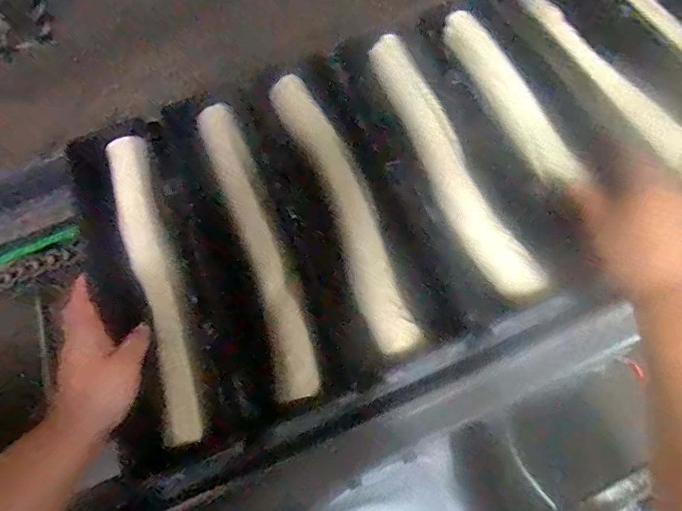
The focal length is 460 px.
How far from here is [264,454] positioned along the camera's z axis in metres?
0.397

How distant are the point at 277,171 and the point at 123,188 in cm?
18.6

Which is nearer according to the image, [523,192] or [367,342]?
[367,342]

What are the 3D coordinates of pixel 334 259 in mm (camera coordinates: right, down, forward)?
(-6, 4, 462)

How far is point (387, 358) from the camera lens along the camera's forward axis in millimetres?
416

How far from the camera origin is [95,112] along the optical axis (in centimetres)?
42.9

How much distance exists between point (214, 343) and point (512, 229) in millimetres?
314

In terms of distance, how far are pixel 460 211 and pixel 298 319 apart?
19.7cm

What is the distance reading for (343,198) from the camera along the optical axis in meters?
0.487

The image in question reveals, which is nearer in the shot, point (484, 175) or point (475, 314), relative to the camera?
point (475, 314)

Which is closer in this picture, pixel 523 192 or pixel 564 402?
pixel 523 192

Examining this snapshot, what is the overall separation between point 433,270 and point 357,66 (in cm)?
29.4

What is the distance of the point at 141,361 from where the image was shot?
16.42 inches

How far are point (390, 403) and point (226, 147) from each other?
1.096 feet

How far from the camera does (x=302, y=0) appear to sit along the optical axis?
544 millimetres

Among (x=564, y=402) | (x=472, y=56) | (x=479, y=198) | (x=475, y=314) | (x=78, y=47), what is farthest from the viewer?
(x=564, y=402)

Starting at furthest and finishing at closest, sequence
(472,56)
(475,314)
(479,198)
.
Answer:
1. (472,56)
2. (479,198)
3. (475,314)

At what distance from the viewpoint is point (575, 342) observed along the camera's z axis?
2.156 feet

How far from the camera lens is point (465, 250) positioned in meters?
0.450

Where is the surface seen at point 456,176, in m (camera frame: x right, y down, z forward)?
(0.125, -0.085, 0.486)

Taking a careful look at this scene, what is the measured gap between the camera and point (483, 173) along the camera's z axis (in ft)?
1.617

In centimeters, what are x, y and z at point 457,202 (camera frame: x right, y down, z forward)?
(12.2, -5.5, 47.2)

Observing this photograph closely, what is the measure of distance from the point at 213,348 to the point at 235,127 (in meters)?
0.256
